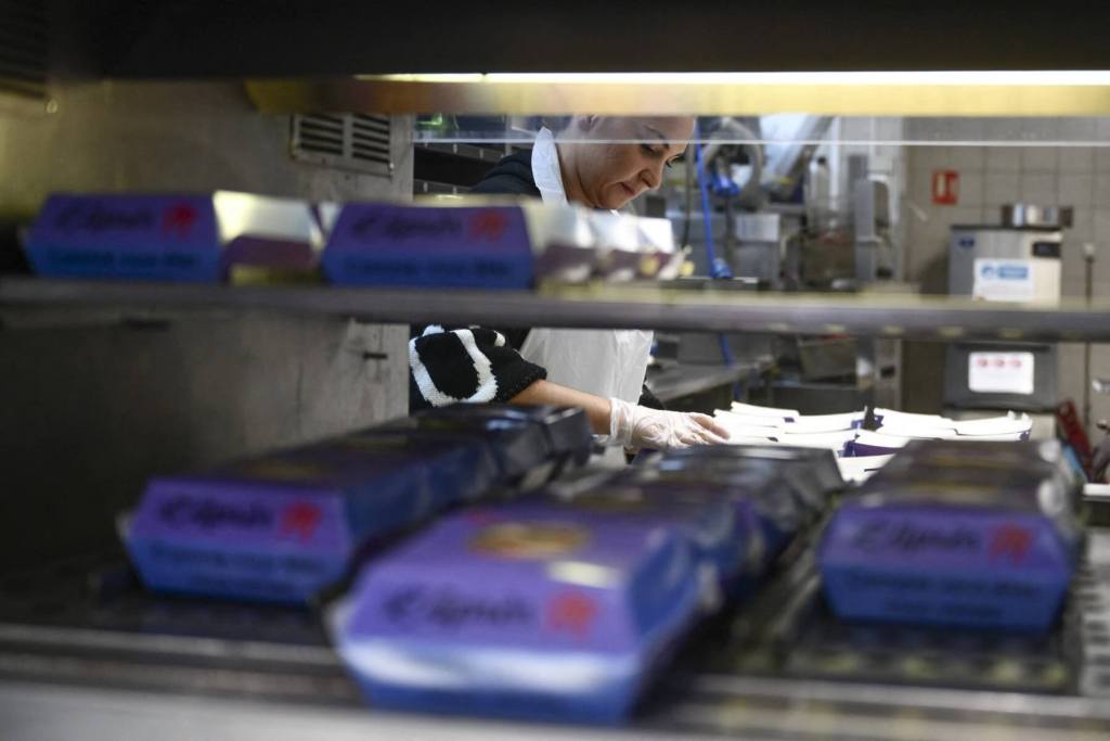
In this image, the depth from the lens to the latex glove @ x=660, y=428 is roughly 3.1 m.
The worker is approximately 0.4 m in width.
